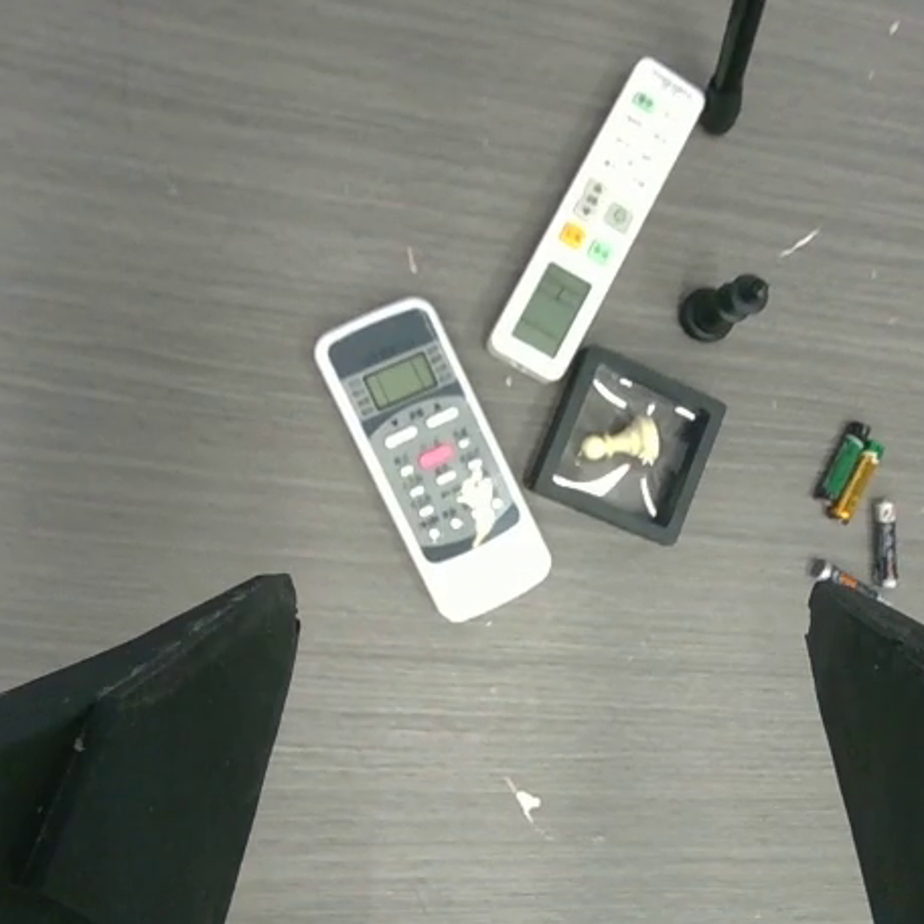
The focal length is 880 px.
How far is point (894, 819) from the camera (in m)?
0.111
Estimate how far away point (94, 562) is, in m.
0.353
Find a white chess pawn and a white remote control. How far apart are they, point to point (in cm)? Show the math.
White chess pawn: pixel (633, 444), depth ≈ 38.8 cm
White remote control: pixel (550, 309), depth ≈ 37.7 cm
Offset in the image plane ≈ 6.8 cm
Depth offset = 38.8 − 37.7 = 1.1 cm
Straight-line distance = √(offset in the image plane² + depth offset²) = √(6.8² + 1.1²) = 6.9 cm
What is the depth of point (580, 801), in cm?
39.9
